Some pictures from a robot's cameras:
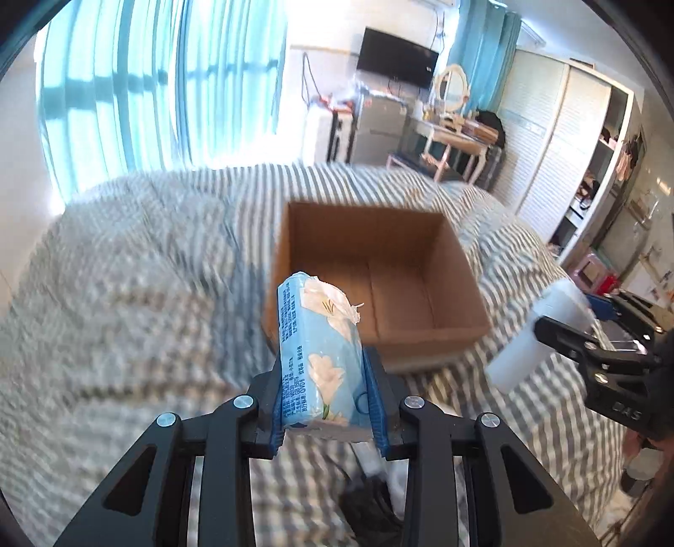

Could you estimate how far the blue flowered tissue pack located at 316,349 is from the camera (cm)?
about 9.1 cm
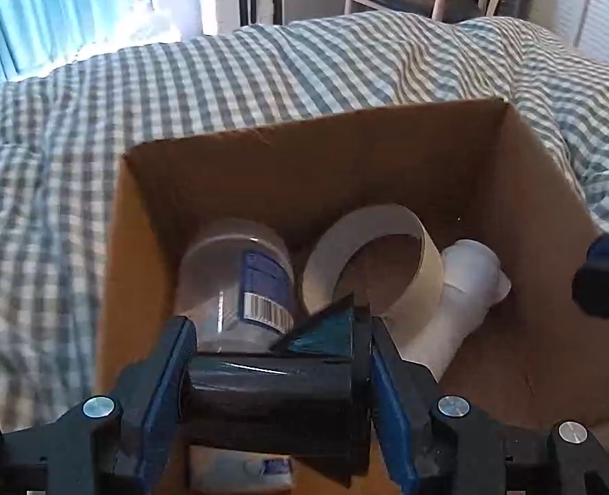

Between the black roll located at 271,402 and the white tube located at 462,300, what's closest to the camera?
the black roll
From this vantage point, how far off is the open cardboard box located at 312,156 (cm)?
about 21.7 cm
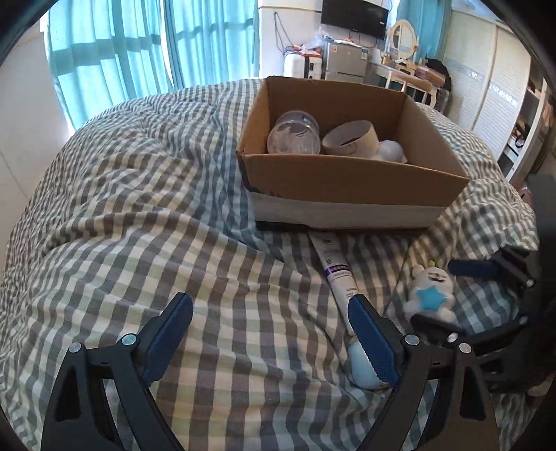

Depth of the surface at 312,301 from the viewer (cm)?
about 17.5 cm
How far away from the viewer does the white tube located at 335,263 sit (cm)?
about 19.3 cm
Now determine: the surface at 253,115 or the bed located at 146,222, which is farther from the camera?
the surface at 253,115
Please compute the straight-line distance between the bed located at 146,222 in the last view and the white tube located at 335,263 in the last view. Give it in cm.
about 17.3 cm
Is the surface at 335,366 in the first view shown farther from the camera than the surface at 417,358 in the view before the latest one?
no
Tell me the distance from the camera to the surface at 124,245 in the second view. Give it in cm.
about 17.0 cm
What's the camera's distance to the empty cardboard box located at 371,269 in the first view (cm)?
about 38.0 cm
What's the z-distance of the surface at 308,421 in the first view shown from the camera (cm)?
about 7.3 cm
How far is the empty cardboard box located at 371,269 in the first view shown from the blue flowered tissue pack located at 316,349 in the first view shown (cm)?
about 30.1 cm
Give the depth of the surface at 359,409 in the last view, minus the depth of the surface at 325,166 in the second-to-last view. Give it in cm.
-11.1 cm
